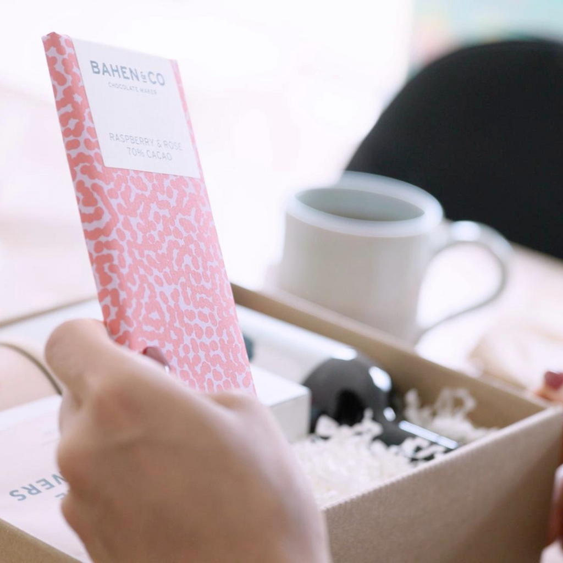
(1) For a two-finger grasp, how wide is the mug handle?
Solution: 4.1 cm
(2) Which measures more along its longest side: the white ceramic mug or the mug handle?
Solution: the white ceramic mug
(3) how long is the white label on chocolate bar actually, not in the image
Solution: 5.4 cm
